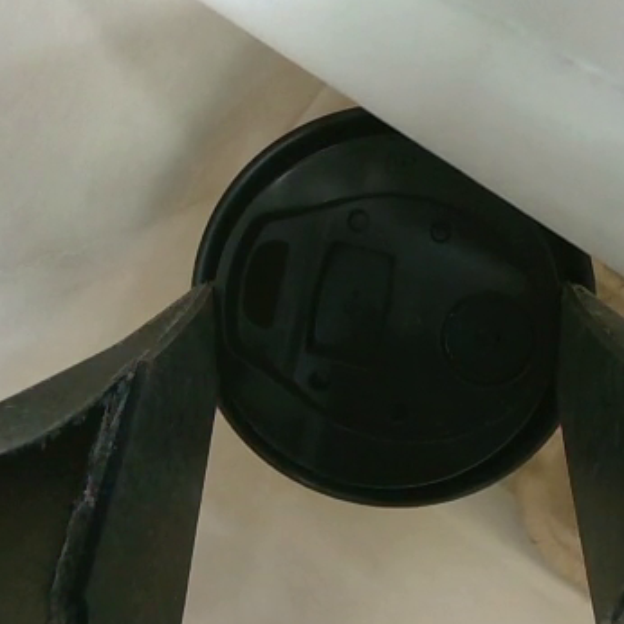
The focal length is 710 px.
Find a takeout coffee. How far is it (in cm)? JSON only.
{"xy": [354, 385], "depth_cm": 14.3}
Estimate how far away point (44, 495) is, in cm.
7.2
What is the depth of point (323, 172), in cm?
14.2
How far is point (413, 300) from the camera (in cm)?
14.2
